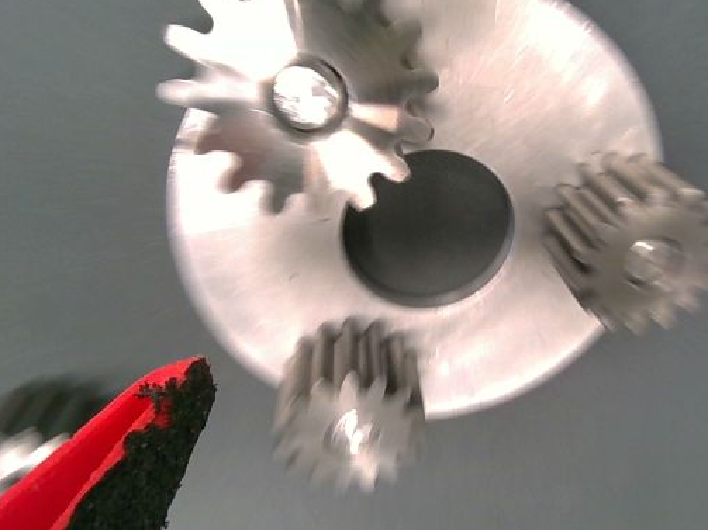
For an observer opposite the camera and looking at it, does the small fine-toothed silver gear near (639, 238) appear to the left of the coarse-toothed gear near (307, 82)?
yes
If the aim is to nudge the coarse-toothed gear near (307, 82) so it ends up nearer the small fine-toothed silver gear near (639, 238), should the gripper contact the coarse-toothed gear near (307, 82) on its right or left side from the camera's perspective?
left
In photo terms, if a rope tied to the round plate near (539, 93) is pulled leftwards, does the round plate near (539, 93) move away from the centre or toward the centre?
toward the centre
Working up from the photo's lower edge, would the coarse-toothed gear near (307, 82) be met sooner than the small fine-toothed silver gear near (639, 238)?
no
